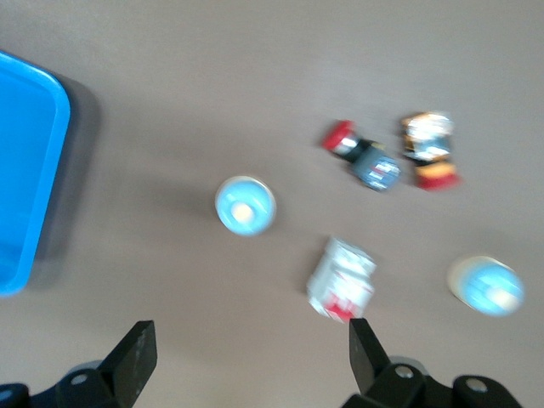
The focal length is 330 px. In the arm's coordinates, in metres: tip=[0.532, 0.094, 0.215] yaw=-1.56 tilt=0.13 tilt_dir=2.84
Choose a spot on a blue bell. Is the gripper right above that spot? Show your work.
Blue bell: at (245, 206)
Spot straight below the gripper: (268, 220)
Gap right in the picture ≈ -0.023 m
Gap up in the picture ≈ 0.017 m
Picture right, in the arm's axes = (cos(yaw), sin(yaw)) = (cos(-1.56), sin(-1.56)) = (0.011, -1.000)
Picture up, in the arm's axes = (-sin(yaw), cos(yaw)) = (1.000, 0.011)
Move = gap right × picture right + gap up × picture up = -0.023 × (0.011, -1.000) + 0.017 × (1.000, 0.011) = (0.017, 0.023) m
New position = tip + move = (0.532, 0.094) + (0.017, 0.023) = (0.549, 0.117) m
Length of the move = √(0.017² + 0.023²) = 0.029 m
Lined up (within 0.02 m)? 0.029 ≥ 0.02, so no
